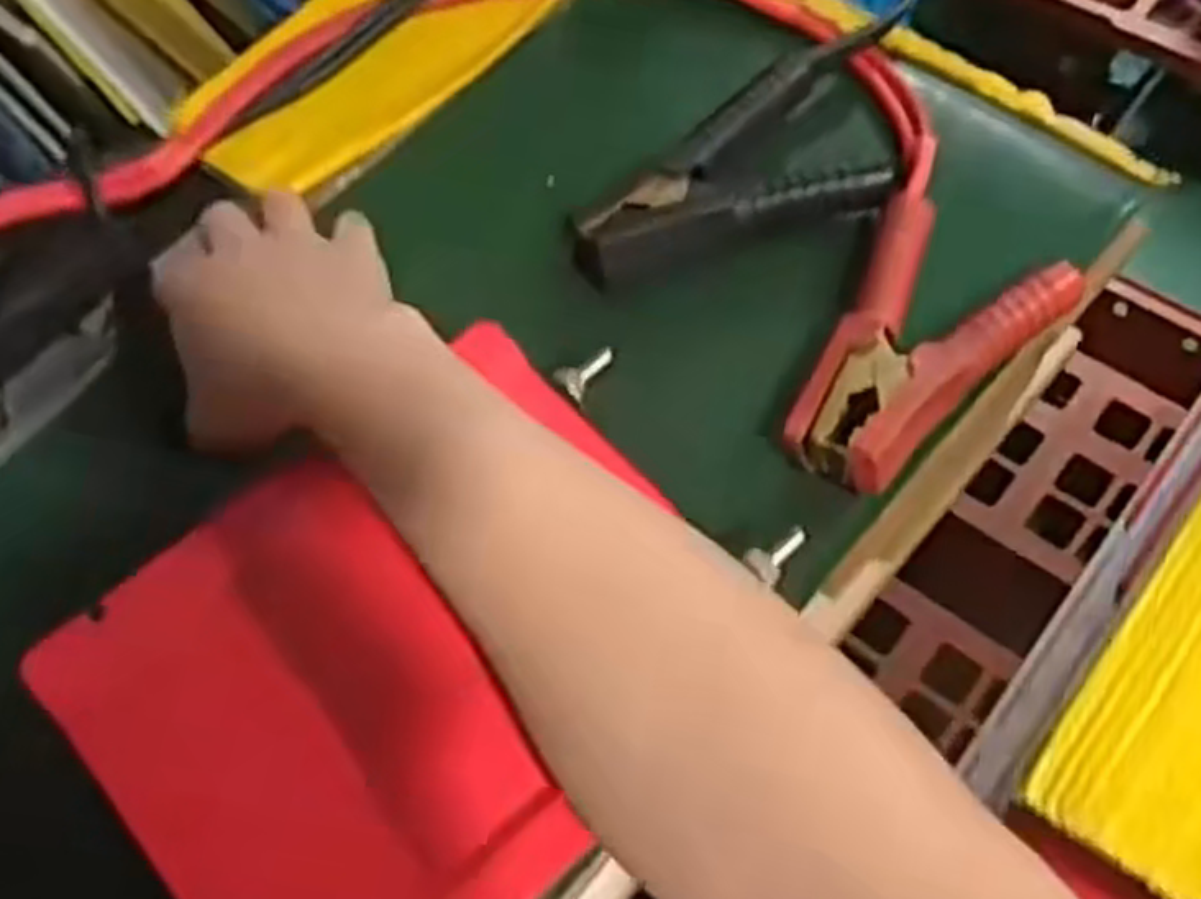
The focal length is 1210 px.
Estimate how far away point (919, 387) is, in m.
0.48
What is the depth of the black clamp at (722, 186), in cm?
55.2
